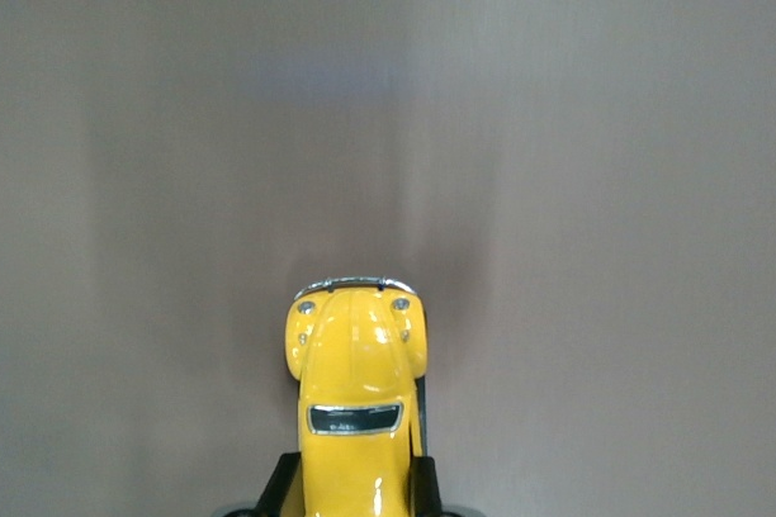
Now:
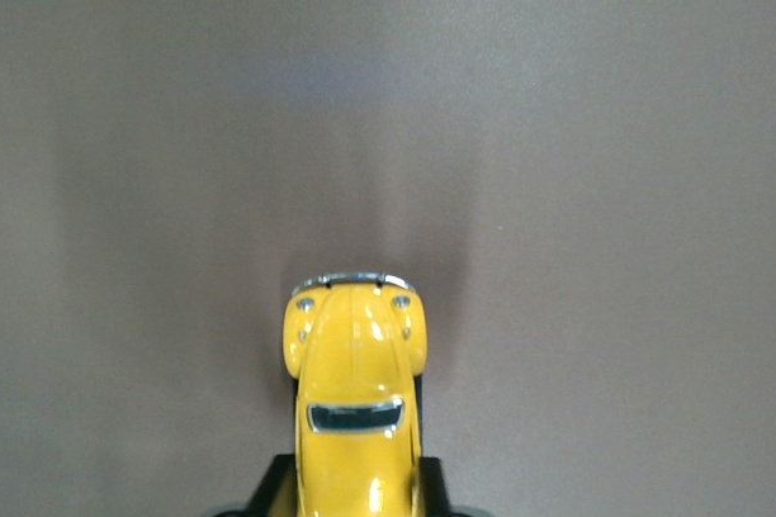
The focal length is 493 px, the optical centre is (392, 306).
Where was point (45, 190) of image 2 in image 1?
[93, 431]
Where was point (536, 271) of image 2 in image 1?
[536, 503]
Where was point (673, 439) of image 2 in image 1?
out of view
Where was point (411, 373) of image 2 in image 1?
moved
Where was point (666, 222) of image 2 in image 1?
[660, 460]
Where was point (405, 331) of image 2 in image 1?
moved
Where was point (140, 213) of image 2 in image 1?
[175, 451]
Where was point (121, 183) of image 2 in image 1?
[158, 426]
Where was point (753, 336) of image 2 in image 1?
out of view
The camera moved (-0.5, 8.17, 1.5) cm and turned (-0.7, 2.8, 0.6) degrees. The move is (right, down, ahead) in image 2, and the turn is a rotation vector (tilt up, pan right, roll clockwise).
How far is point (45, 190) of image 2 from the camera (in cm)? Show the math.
In image 1: (93, 431)
Lens distortion: small
With the camera's turn undone = (93, 431) rotated by (0.7, -2.8, -0.6) degrees = (61, 432)
Disparity in y = 432 - 190 = 242 px
Pixels from centre = 432 - 306 = 126 px
Depth = (focal length * move down - pixels from centre * move ahead) / disparity = (493 * 8.17 - 126 * 1.5) / 242 = (4027.81 - 189) / 242 = 3838.81 / 242 = 15.9 cm
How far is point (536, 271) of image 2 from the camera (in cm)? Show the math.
In image 1: (536, 503)
Lens distortion: small
With the camera's turn undone = (536, 503) rotated by (0.7, -2.8, -0.6) degrees = (512, 492)
Disparity in y = 492 - 271 = 221 px
Pixels from centre = 492 - 306 = 186 px
Depth = (focal length * move down - pixels from centre * move ahead) / disparity = (493 * 8.17 - 186 * 1.5) / 221 = (4027.81 - 279) / 221 = 3748.81 / 221 = 17.0 cm
